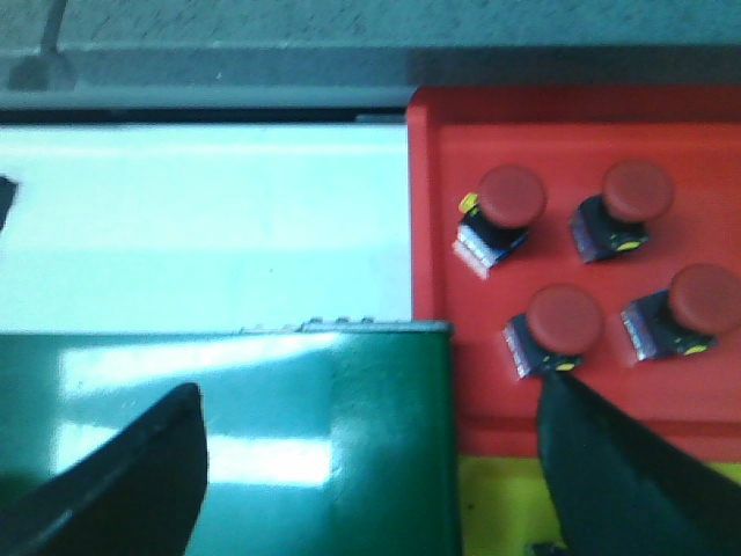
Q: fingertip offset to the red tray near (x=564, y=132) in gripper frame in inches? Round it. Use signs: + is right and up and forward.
[5, 1, 13]
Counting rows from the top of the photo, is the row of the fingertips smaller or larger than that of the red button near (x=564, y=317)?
larger
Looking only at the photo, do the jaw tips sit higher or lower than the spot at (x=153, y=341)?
lower
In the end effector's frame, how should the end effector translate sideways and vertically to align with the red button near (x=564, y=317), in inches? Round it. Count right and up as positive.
[4, -2]
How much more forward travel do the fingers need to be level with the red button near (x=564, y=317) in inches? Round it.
6
